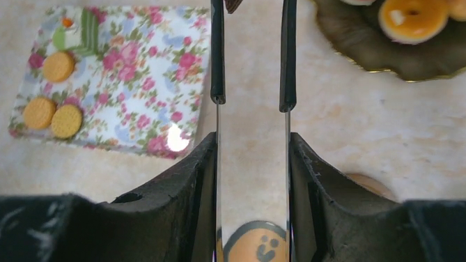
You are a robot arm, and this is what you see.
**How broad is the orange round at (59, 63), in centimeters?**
roughly 5.1 cm

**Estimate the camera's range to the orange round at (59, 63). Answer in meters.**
roughly 0.450 m

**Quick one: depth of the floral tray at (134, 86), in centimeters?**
roughly 42.8 cm

